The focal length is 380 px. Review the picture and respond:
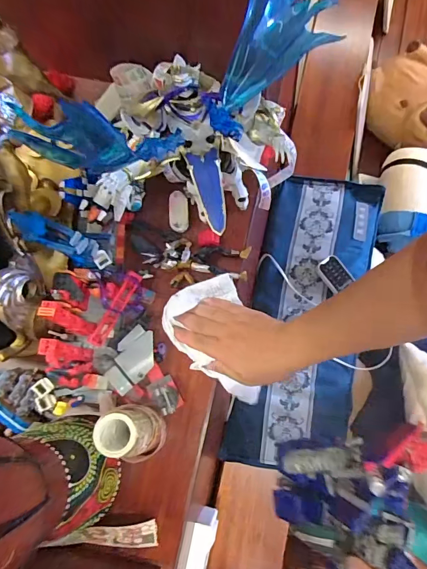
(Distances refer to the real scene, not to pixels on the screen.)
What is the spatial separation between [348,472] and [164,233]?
37.9cm

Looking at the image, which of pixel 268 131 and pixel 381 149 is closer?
pixel 268 131

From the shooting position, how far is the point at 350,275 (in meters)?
0.764

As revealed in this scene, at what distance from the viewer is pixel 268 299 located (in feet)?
2.548

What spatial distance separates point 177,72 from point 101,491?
1.292 feet

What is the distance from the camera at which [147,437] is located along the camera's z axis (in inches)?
15.79

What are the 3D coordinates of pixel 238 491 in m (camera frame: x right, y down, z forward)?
(0.050, 0.400, 0.704)

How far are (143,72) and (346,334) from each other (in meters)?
0.430

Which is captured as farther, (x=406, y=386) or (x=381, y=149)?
(x=381, y=149)

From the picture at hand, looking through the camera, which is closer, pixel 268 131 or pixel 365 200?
pixel 268 131

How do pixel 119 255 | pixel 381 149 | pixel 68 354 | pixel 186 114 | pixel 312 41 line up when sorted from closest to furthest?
pixel 312 41
pixel 186 114
pixel 68 354
pixel 119 255
pixel 381 149

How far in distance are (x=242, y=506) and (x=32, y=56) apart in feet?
2.638

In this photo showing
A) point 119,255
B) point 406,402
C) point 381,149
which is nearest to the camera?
point 119,255

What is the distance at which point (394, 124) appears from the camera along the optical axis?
103.1 cm

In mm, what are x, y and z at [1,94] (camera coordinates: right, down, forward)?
(-207, -186, 426)

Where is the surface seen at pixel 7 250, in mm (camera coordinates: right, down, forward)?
(-212, -32, 431)

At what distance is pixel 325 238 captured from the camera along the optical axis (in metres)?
0.799

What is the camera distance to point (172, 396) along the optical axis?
0.444 metres

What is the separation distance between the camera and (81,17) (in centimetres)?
52.6

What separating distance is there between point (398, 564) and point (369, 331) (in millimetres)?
189

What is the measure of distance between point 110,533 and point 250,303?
474mm

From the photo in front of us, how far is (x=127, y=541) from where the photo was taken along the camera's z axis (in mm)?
413

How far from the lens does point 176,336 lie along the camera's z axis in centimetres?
48.0
